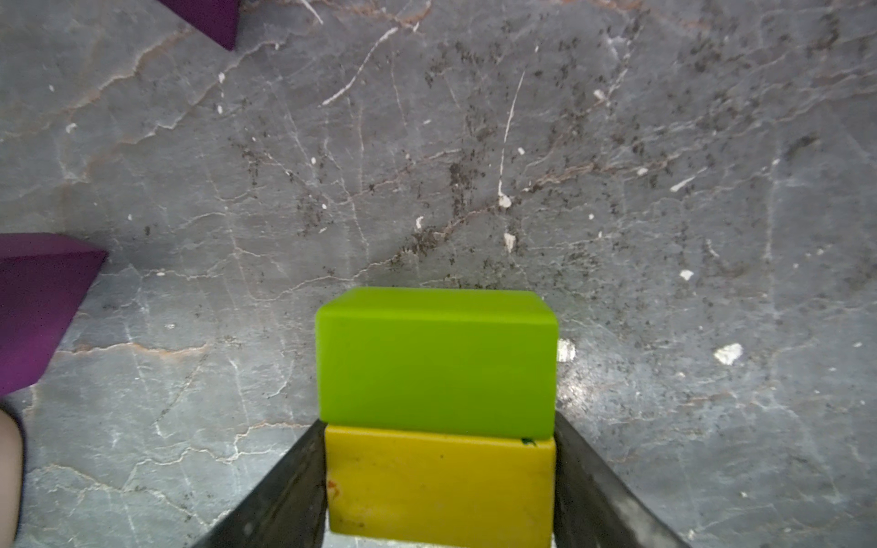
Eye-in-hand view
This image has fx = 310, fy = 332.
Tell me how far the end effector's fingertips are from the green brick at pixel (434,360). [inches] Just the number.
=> 1.4
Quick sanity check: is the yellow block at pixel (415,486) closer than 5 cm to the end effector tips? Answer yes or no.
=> Yes
